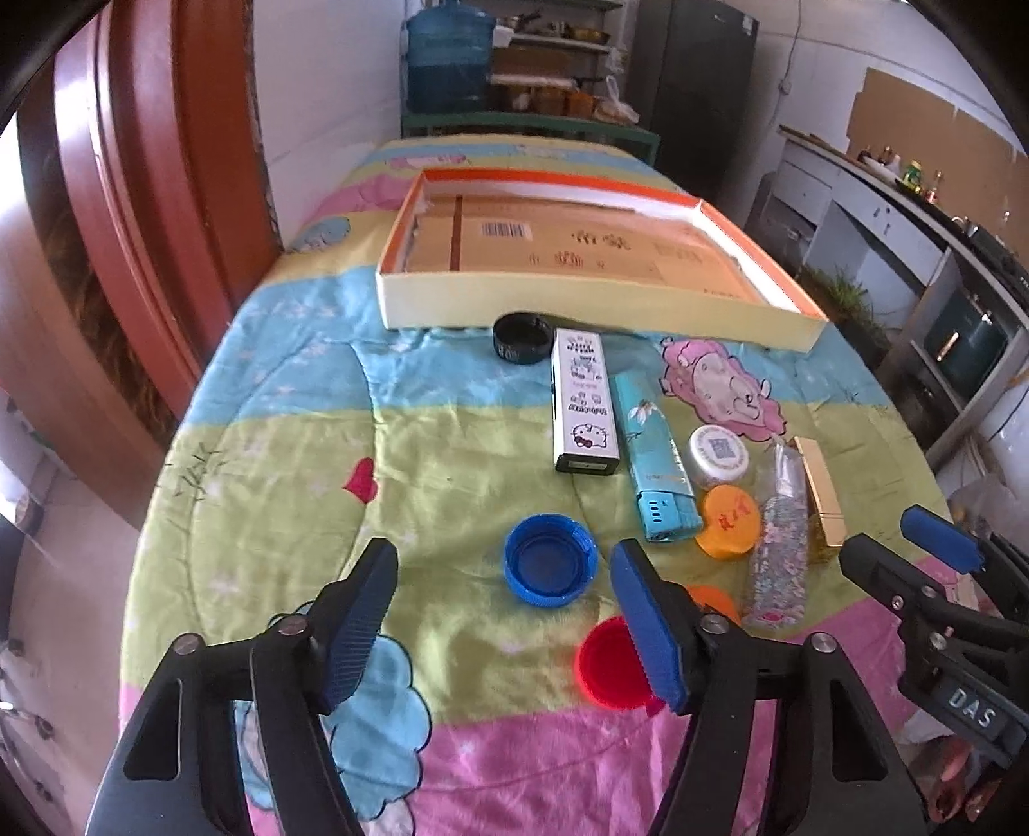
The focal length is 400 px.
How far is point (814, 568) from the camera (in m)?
0.130
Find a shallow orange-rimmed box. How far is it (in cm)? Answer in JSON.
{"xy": [599, 299], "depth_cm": 19.3}
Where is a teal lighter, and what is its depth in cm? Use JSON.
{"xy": [653, 467], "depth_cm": 14.7}
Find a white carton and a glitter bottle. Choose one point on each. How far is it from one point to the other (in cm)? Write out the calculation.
White carton: at (584, 399), depth ≈ 16.5 cm
Glitter bottle: at (780, 554), depth ≈ 11.6 cm
Difference in the image plane ≈ 9.0 cm
Depth difference = 16.5 − 11.6 = 4.9 cm
Distance = √(difference in the image plane² + depth difference²) = √(9.0² + 4.9²) = 10.2 cm
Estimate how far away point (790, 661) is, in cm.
6.0
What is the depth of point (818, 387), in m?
0.207
